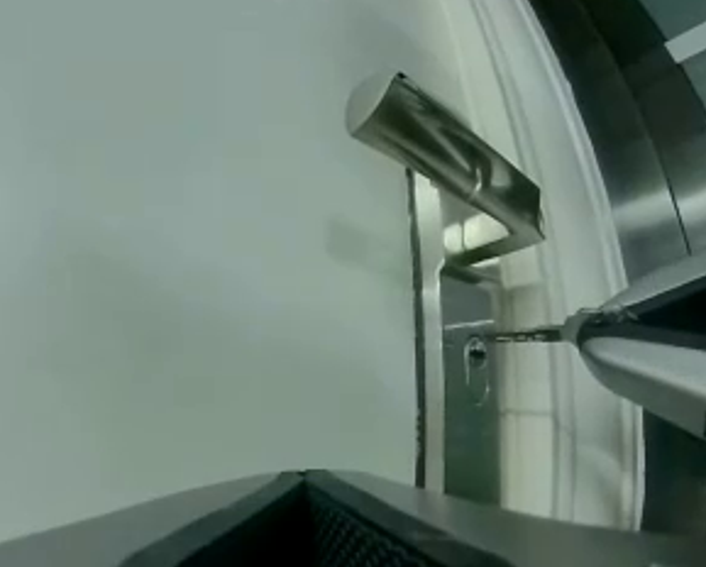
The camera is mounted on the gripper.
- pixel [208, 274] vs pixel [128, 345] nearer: pixel [128, 345]
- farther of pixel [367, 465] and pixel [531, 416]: pixel [531, 416]
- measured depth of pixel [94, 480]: 8.9 centimetres
